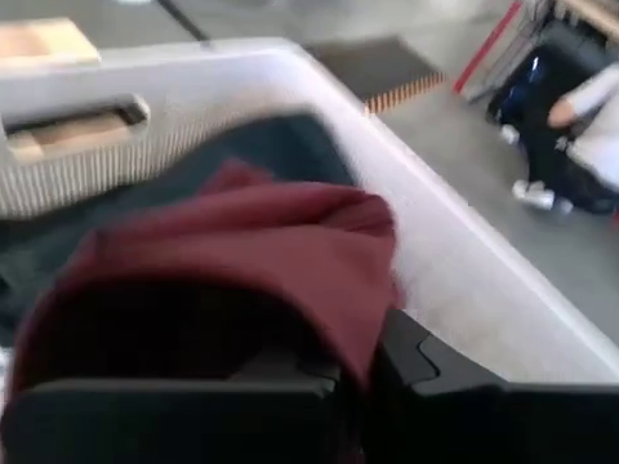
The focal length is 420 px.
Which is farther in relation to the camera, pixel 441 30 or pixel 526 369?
pixel 441 30

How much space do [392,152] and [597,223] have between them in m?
2.23

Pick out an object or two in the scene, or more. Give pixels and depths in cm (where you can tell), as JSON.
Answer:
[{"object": "person", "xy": [613, 129], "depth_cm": 158.0}, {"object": "maroon garment", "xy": [225, 270]}]

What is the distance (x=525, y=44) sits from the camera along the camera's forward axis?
2146 millimetres

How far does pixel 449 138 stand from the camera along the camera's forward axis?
2021 mm

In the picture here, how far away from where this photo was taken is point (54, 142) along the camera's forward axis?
0.23m

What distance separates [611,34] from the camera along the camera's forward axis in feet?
6.04

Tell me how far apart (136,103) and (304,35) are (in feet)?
7.05

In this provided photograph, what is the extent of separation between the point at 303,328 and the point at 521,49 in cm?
255.0

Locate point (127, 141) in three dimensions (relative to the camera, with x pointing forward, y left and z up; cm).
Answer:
(25.3, 11.1, 5.5)

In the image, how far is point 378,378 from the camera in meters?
0.07

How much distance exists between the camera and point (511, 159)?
2.12 metres

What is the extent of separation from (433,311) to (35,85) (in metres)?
0.26

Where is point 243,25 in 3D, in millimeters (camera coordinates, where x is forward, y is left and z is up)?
(2020, 322, 1003)

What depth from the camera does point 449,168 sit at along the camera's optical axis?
1.87 metres

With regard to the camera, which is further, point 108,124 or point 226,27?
point 226,27

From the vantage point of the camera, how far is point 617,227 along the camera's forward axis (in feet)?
6.89

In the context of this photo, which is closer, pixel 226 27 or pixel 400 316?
pixel 400 316
